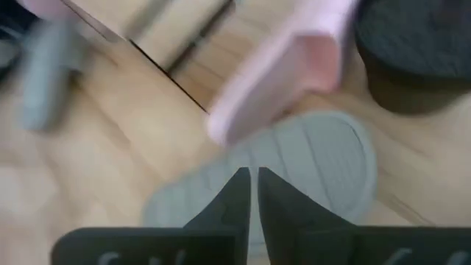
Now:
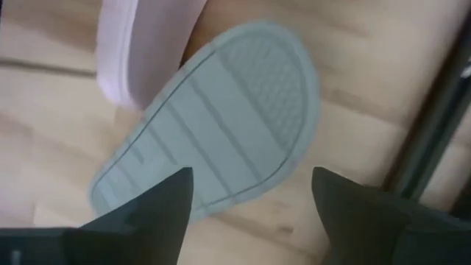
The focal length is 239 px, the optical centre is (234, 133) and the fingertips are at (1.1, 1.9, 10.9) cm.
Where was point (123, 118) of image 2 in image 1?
[206, 150]
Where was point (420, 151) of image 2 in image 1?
out of view
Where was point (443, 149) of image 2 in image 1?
out of view
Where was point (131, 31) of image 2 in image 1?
[245, 92]
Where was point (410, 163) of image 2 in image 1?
out of view
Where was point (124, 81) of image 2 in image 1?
[228, 123]
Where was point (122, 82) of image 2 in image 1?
[226, 123]
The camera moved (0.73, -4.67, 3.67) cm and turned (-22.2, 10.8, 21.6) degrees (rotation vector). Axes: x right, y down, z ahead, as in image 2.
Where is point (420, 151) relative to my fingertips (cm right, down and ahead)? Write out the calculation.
Match in image 1: out of view, so can't triangulate
Depth by eye ≈ 18.7 cm
Right of the camera ≈ 14.8 cm
Down from the camera ≈ 1.4 cm
From the fingertips = (right, down, depth) - fingertips = (14.8, 1.4, 18.7) - (1.1, 1.9, 10.9) = (13.7, -0.5, 7.8) cm
Would closing now pinch that exact spot? no
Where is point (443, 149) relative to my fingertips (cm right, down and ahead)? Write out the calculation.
Match in image 1: out of view, so can't triangulate
Depth by eye ≈ 18.2 cm
Right of the camera ≈ 16.1 cm
Down from the camera ≈ 1.3 cm
From the fingertips = (right, down, depth) - fingertips = (16.1, 1.3, 18.2) - (1.1, 1.9, 10.9) = (15.0, -0.6, 7.3) cm
Would closing now pinch that exact spot? no
